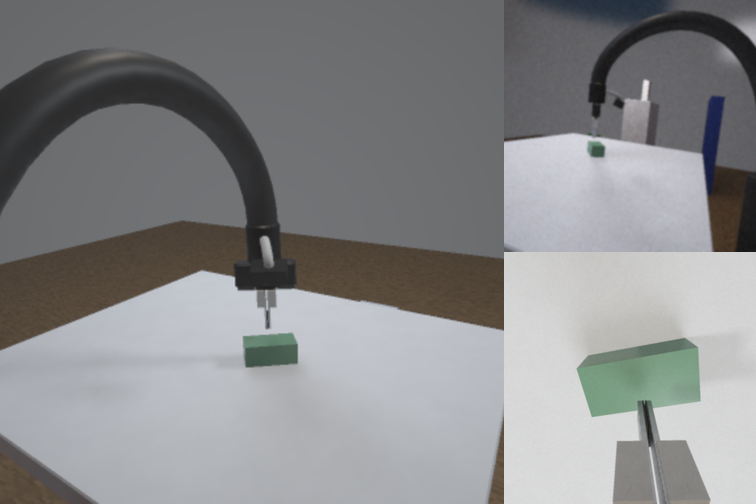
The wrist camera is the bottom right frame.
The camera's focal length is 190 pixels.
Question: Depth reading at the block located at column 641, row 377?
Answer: 0.132 meters

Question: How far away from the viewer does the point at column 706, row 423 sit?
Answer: 0.186 meters

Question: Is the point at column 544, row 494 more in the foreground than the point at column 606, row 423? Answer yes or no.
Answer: No

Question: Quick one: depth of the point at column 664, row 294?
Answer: 0.143 meters

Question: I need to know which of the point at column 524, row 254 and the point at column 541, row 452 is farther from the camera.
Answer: The point at column 541, row 452

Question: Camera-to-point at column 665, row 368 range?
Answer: 0.129 meters

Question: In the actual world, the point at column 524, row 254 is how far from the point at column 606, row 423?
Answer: 0.156 meters

